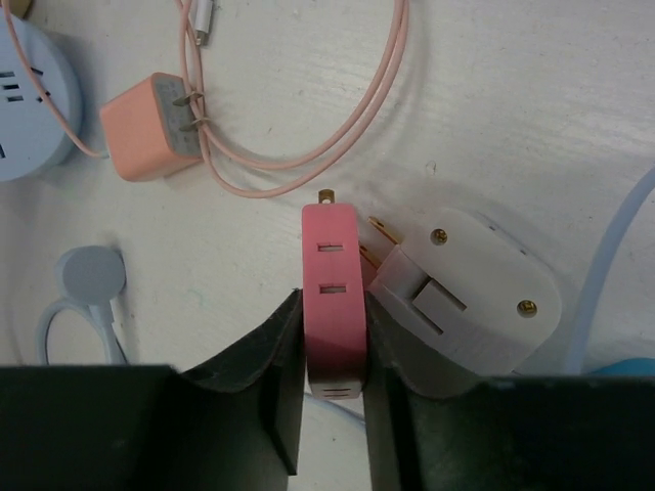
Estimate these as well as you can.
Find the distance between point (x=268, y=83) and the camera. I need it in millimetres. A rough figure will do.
About 183 mm.
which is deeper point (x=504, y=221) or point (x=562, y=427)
Point (x=504, y=221) is the farther one.
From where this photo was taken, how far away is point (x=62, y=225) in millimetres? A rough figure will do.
That's 289 mm.
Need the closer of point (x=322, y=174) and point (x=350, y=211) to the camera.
Closer: point (x=350, y=211)
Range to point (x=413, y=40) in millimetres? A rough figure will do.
Maybe 148 mm.
